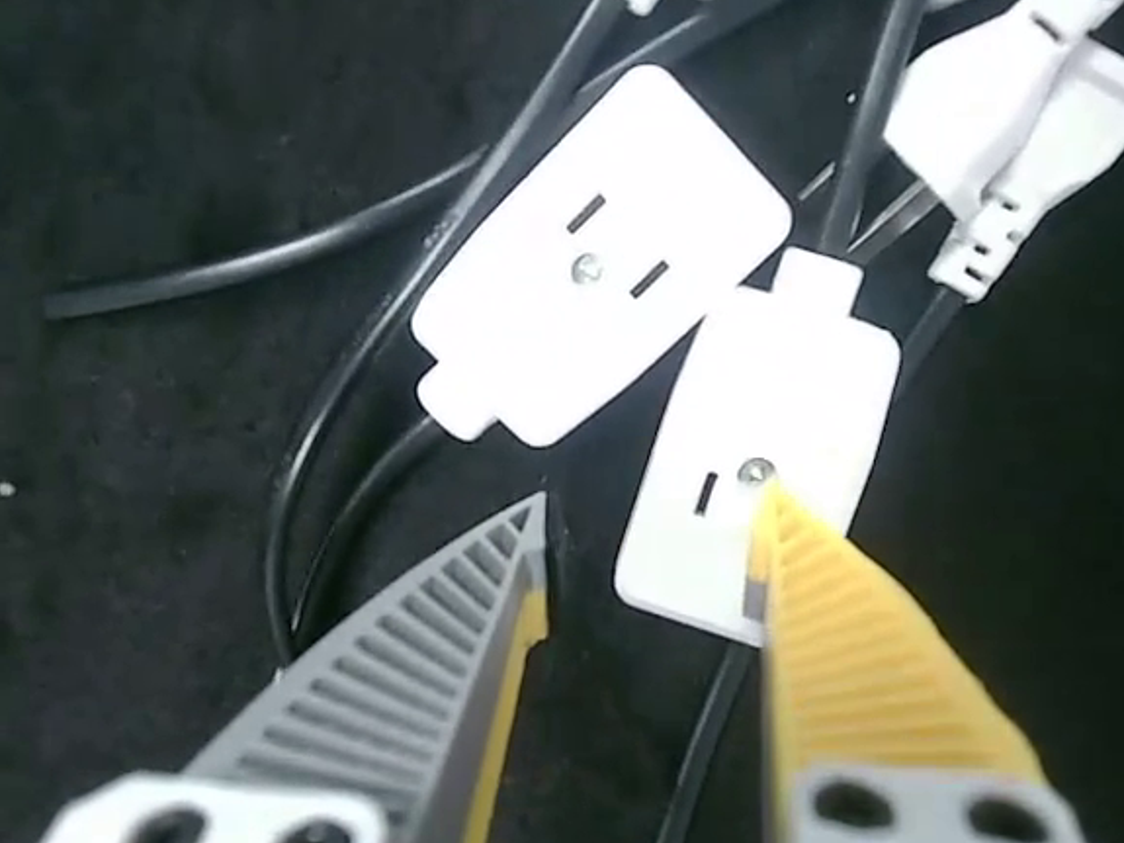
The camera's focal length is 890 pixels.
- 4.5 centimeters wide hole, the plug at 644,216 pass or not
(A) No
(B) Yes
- B
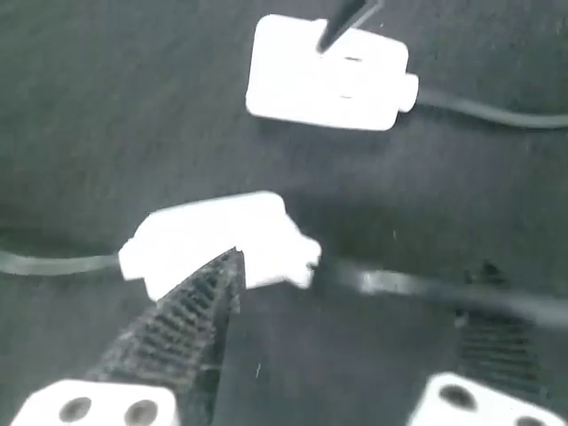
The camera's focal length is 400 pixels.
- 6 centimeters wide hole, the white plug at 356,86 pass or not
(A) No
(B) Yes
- B
